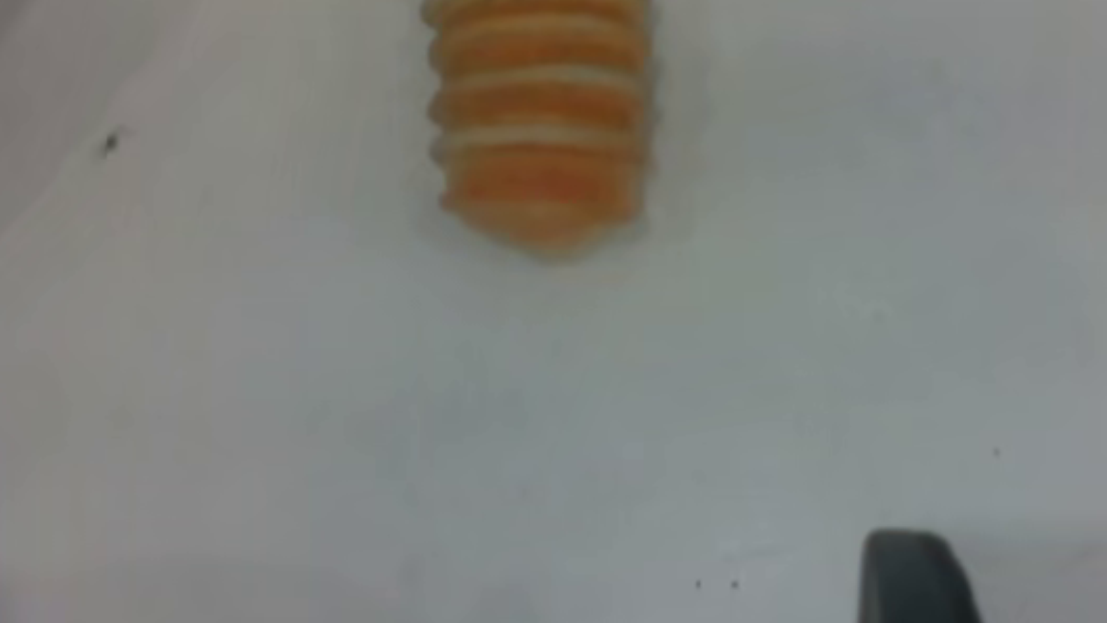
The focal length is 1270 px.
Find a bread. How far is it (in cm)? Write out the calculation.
Location: (535, 24)
Endpoints: (428, 24), (650, 24)
Size in the image = 650 - 428 = 222 px
True size ≈ 6.2 cm
Distance from the camera = focal length · true size / size in the image = 1270 · 6.2 / 222 = 35.5 cm
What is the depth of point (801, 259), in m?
0.362
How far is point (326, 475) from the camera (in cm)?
36.8
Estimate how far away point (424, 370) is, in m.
0.370
